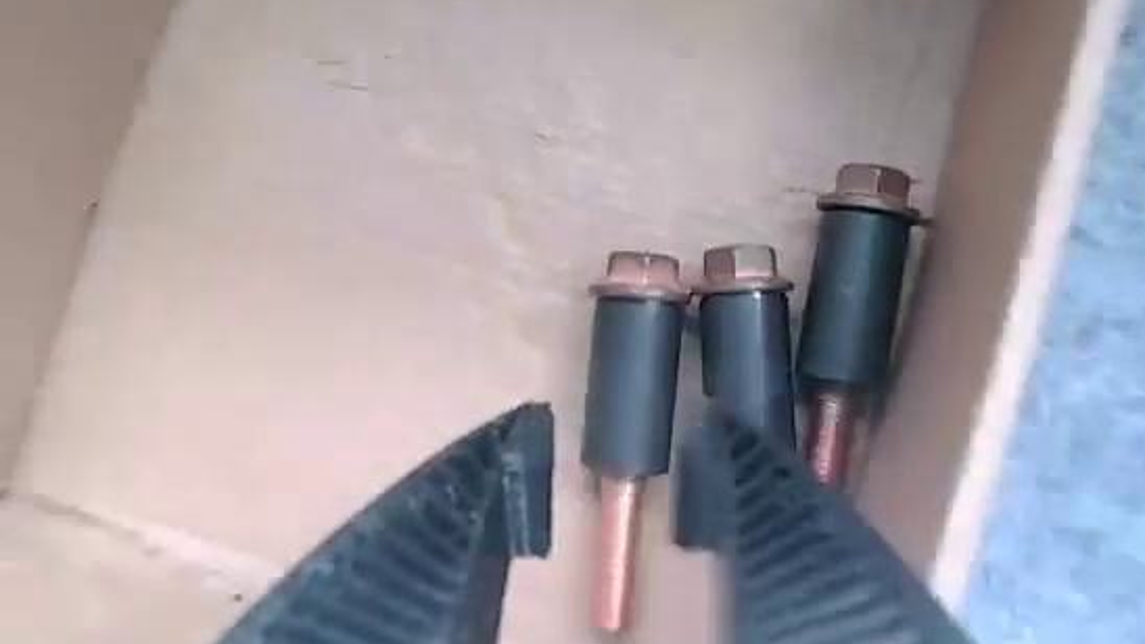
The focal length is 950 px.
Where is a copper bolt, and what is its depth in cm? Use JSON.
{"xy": [619, 494], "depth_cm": 18.8}
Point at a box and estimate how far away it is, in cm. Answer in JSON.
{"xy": [498, 19], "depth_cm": 21.5}
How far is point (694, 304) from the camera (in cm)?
20.0
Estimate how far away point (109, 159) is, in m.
0.22
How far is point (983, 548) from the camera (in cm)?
19.0
